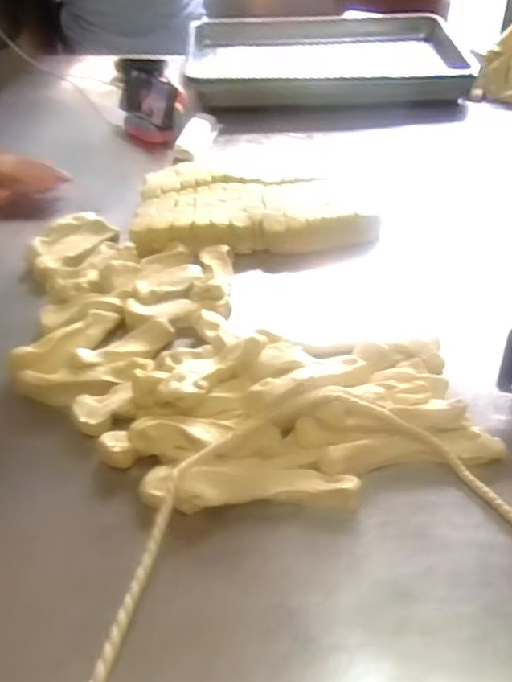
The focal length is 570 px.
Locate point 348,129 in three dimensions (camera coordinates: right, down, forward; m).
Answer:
(0.199, -0.430, 1.282)

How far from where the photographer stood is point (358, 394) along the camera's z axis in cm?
59.1

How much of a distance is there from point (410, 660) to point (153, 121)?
1.022 m

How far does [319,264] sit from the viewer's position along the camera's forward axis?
875 mm

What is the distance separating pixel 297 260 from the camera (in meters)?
0.881

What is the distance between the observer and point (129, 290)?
0.790 m

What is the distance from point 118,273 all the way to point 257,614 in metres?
0.493

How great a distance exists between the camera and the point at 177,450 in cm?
58.5

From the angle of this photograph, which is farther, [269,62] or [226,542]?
[269,62]

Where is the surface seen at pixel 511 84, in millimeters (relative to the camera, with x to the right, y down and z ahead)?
(547, -537, 1277)

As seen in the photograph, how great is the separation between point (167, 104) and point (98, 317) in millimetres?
540

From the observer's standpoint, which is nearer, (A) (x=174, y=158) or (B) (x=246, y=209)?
(B) (x=246, y=209)

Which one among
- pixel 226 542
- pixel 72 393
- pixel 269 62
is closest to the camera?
pixel 226 542

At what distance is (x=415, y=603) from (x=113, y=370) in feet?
1.315

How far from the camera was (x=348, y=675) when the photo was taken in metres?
0.414

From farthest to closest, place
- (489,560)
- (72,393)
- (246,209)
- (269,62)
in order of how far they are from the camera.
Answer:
(269,62) > (246,209) > (72,393) > (489,560)

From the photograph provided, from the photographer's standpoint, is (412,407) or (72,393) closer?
(412,407)

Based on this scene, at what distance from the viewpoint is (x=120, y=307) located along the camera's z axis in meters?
0.768

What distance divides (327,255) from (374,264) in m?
0.070

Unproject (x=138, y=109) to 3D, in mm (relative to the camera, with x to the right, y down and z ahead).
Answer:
(-204, -406, 1177)

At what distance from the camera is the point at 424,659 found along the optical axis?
416mm

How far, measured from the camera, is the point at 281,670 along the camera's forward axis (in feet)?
1.378

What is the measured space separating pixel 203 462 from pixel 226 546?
0.272 feet
